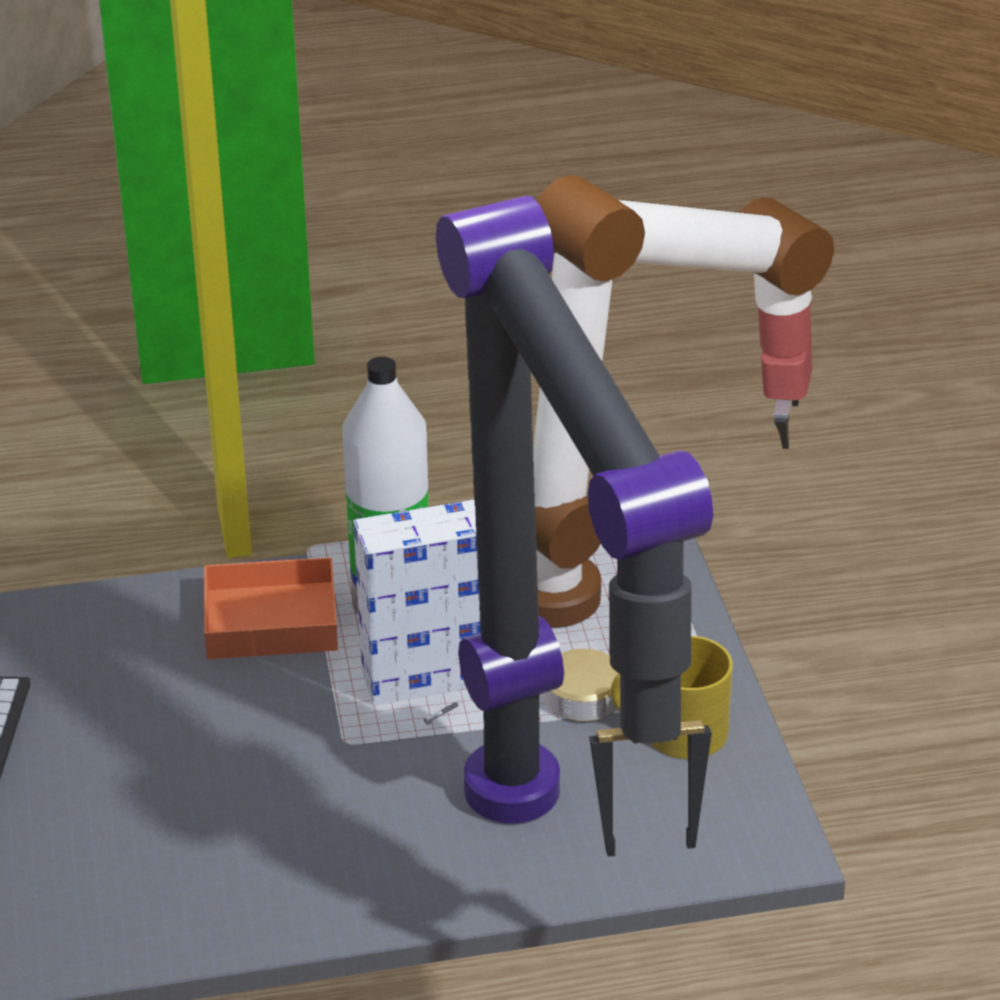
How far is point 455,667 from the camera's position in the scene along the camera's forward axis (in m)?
2.641

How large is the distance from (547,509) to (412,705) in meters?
0.252

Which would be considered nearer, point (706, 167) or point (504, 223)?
point (504, 223)

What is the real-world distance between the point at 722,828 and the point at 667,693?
0.401 meters

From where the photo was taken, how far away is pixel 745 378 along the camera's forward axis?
4.741m

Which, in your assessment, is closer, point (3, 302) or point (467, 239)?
point (467, 239)

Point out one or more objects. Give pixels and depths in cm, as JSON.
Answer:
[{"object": "tray", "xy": [269, 608], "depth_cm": 277.1}]

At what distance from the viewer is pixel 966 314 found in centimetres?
491.7

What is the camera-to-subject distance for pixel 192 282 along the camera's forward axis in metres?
4.632

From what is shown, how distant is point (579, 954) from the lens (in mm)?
3556

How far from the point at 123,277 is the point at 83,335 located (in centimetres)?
22.2

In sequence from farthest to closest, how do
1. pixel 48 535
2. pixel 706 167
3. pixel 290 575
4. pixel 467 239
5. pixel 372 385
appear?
pixel 706 167
pixel 48 535
pixel 290 575
pixel 372 385
pixel 467 239

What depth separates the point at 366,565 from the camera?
2.534 meters

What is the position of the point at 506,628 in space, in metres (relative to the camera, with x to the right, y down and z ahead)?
(0.006, 0.121, 2.377)

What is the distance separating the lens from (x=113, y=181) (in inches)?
211.79

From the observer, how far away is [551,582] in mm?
2729

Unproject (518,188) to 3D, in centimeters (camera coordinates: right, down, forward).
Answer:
(3.9, -66.0, 533.8)

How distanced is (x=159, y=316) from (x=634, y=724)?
8.788 feet
